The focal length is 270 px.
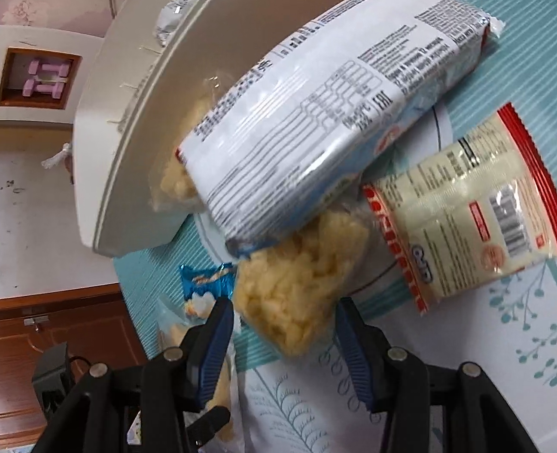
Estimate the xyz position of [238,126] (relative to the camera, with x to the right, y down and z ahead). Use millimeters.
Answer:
(-14, -35, 88)

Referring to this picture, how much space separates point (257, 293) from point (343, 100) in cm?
10.5

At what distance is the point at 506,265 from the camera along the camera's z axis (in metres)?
0.076

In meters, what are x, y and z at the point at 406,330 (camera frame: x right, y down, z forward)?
(0.068, 0.055, 0.120)

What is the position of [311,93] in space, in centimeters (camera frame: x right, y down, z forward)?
(1.1, -4.3, 7.8)

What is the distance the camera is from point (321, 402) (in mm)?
152

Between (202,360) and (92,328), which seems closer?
(202,360)

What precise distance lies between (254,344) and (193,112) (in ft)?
0.536

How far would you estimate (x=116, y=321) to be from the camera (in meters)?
1.630

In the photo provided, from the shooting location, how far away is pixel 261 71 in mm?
87

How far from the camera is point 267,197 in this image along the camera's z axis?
81mm

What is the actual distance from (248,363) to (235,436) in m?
0.115

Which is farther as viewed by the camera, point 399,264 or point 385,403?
point 399,264

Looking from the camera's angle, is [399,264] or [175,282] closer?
[399,264]

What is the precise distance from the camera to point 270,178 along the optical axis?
0.081 metres

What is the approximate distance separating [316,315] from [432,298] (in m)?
0.056

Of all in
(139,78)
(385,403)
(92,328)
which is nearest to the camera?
(385,403)

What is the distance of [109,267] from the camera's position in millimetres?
1740

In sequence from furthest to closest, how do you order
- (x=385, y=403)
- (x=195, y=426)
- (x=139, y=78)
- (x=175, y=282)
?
(x=139, y=78) → (x=175, y=282) → (x=195, y=426) → (x=385, y=403)

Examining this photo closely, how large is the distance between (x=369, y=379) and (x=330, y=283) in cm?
5.1

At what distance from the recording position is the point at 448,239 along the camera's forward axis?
9.4 centimetres

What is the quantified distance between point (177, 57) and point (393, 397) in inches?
6.01

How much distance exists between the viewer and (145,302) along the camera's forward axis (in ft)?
0.998
